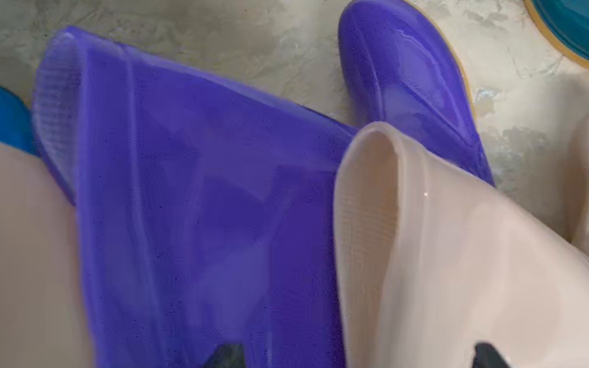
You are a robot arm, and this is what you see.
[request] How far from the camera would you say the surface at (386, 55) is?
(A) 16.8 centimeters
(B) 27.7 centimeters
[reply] B
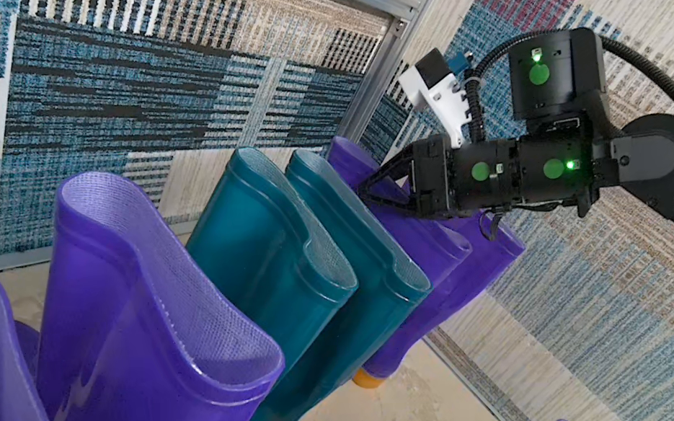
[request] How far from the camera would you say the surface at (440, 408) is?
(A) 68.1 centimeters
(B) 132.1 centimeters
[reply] A
